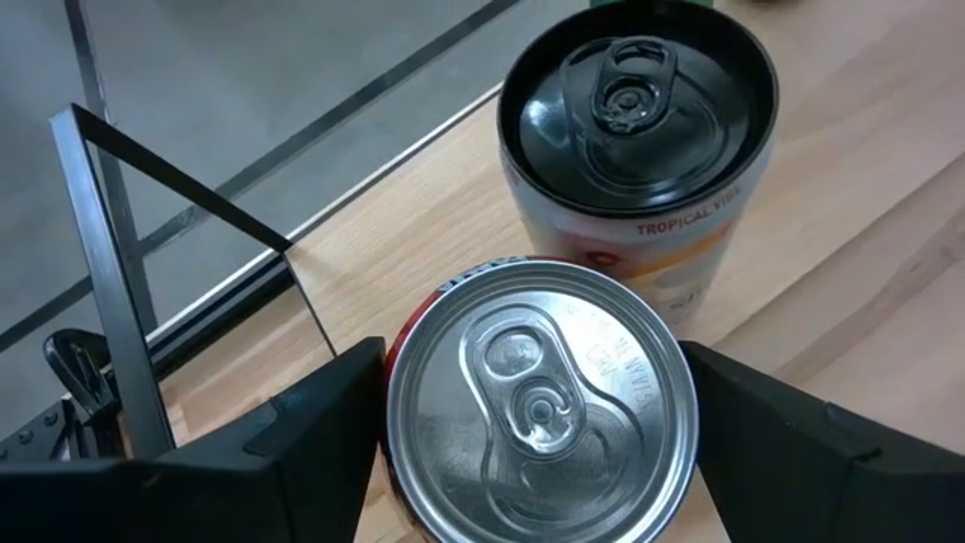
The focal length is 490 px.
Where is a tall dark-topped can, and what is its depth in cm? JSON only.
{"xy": [638, 100], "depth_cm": 9.9}
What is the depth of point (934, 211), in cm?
26.4
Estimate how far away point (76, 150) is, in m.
0.18
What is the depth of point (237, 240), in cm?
148.0
